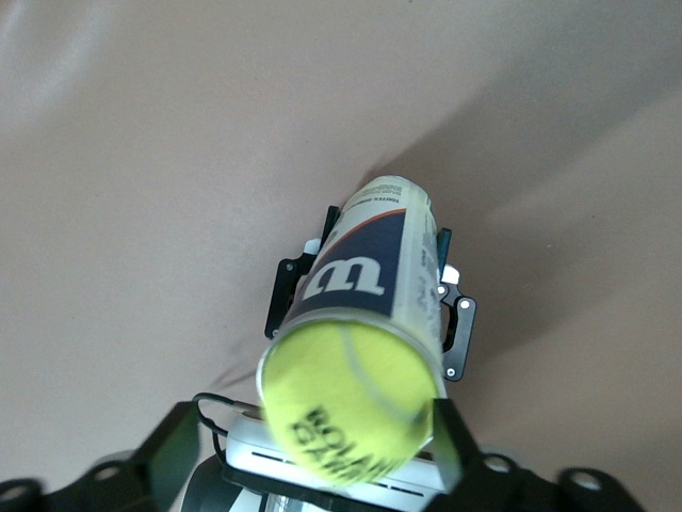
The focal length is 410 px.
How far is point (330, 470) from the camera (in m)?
0.147
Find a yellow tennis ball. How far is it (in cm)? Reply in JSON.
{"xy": [348, 392], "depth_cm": 14.1}
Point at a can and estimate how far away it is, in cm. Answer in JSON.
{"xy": [373, 276], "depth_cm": 16.8}
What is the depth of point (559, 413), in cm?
40.5
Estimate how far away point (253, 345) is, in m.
0.439
